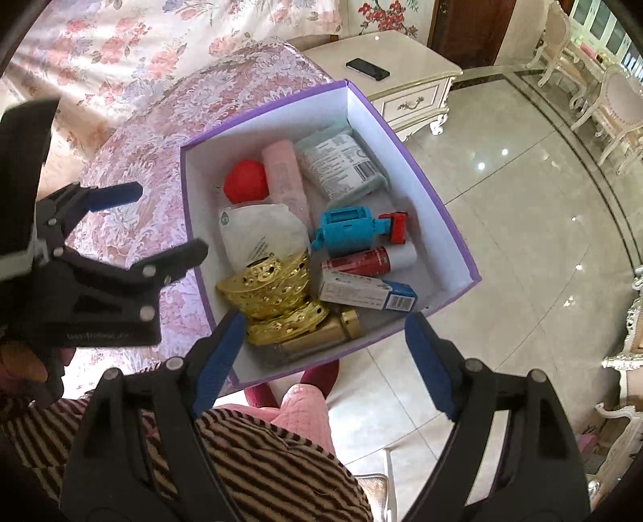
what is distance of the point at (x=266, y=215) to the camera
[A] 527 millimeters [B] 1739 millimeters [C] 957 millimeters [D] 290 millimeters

D

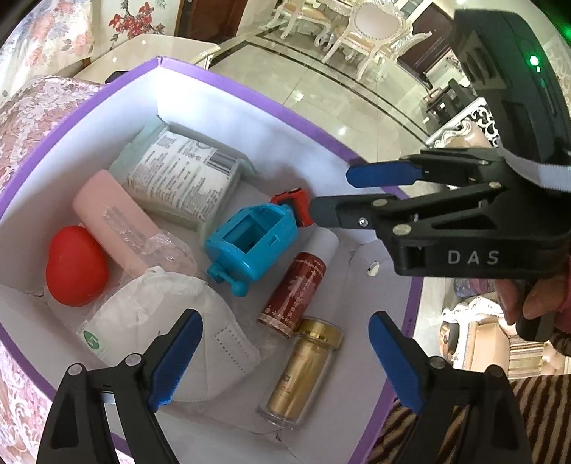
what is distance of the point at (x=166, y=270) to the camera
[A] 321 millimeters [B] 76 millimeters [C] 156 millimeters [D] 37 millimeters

C

